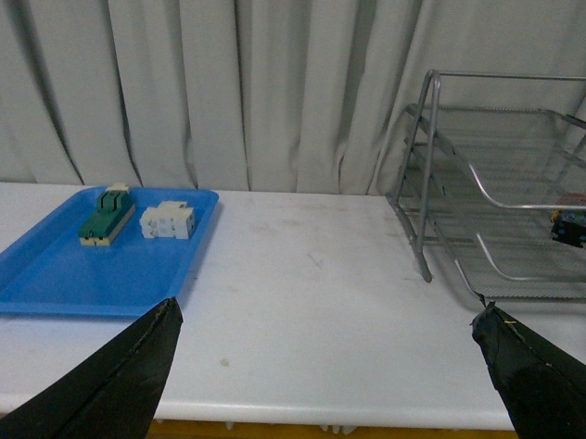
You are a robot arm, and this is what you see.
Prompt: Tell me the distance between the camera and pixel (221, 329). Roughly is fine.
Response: approx. 44 centimetres

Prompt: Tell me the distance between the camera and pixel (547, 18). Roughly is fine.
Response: approx. 57 centimetres

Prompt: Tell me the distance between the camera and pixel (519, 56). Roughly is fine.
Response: approx. 60 centimetres

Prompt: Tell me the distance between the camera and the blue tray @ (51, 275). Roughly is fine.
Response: approx. 52 centimetres

